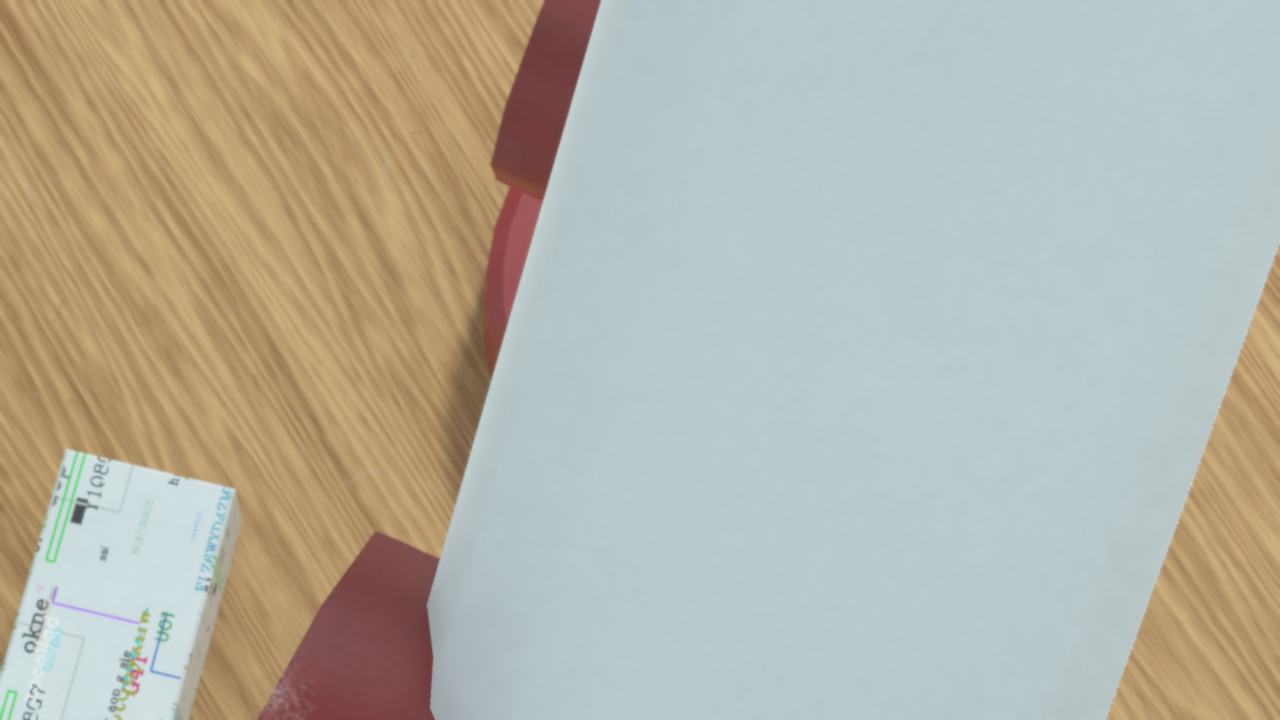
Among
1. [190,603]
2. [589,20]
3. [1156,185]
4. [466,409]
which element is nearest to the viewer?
[1156,185]

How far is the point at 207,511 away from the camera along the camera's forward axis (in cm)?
73.9

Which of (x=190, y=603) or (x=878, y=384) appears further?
(x=190, y=603)

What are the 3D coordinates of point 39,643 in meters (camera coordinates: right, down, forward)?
(-0.145, 0.068, 0.726)

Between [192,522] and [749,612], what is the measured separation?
0.460 meters

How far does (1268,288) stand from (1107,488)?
53.9 cm

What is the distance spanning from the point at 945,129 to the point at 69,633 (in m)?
0.486

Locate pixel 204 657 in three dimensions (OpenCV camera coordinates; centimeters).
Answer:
(-11.0, 7.5, 76.3)

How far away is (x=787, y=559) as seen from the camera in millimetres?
292

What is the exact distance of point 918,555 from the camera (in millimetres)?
291

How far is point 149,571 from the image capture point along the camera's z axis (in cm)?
73.3

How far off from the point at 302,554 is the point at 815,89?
0.510 metres

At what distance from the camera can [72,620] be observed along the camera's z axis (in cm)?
72.9

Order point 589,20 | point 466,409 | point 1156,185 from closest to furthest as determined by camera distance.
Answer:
point 1156,185 < point 589,20 < point 466,409

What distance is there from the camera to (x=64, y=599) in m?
0.730

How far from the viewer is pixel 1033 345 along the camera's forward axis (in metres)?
0.286

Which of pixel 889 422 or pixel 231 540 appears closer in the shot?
pixel 889 422

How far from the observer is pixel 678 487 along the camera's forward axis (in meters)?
0.295

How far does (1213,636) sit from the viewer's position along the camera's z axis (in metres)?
0.790

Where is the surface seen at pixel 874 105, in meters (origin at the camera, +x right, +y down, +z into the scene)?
(0.022, -0.024, 0.280)

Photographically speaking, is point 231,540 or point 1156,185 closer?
point 1156,185

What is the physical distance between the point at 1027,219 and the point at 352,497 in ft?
1.688
